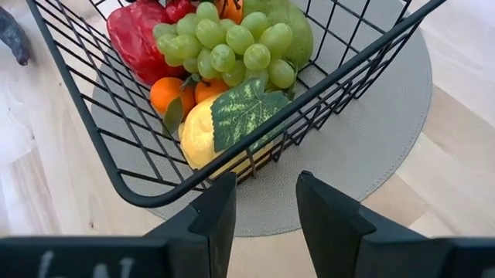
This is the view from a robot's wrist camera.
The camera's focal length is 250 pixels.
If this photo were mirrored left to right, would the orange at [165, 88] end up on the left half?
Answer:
no
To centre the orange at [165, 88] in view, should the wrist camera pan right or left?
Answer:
left
